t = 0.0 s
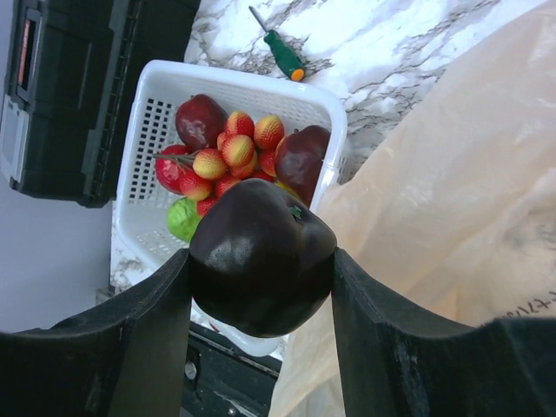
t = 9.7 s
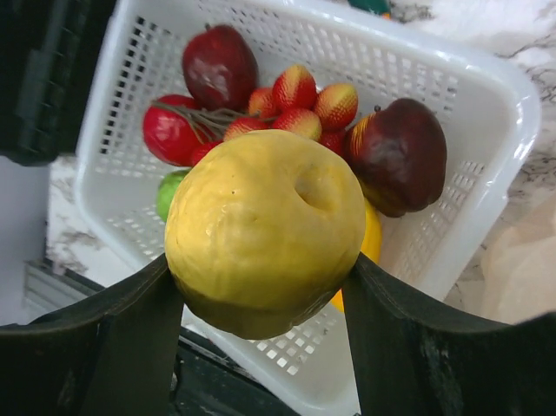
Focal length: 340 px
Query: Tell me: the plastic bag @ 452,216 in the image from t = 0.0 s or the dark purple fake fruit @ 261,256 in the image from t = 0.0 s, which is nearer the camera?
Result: The dark purple fake fruit.
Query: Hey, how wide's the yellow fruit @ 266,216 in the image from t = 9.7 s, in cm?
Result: ~6.4 cm.
